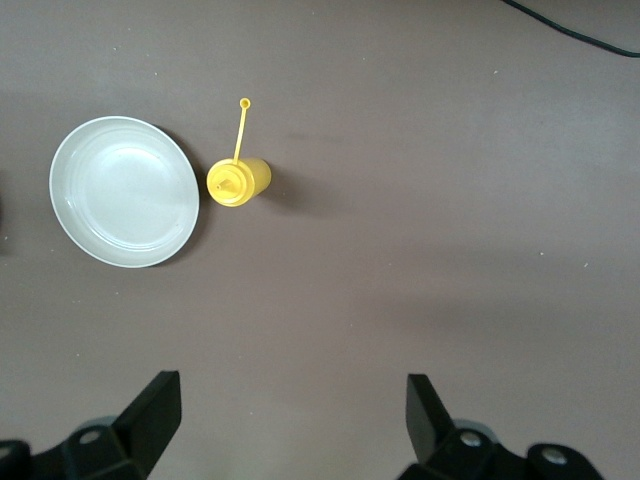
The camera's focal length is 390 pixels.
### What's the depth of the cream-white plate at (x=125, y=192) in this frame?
~52.0 cm

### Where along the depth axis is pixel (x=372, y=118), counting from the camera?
~49.5 cm

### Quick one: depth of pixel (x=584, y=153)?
~49.9 cm

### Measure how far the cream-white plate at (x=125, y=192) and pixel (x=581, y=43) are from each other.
~61.2 cm

